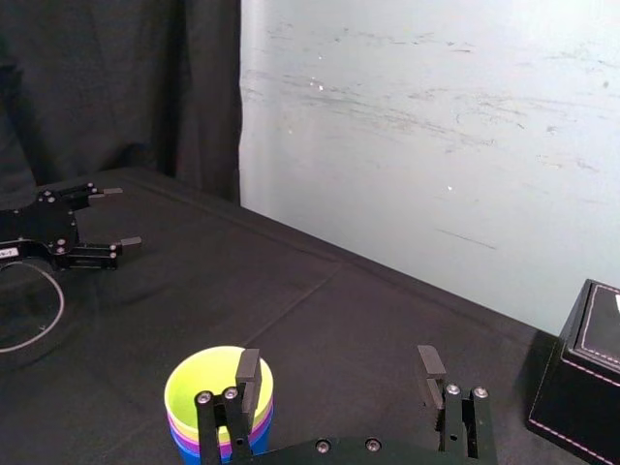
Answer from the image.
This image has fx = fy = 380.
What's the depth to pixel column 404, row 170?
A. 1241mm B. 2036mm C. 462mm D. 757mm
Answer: D
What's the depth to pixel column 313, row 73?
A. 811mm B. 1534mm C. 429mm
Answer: A
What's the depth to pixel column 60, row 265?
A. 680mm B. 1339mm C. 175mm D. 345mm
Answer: D
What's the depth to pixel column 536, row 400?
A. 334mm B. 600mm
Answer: A
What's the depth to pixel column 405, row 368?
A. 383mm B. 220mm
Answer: A
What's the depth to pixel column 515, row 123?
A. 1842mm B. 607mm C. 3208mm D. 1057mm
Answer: B
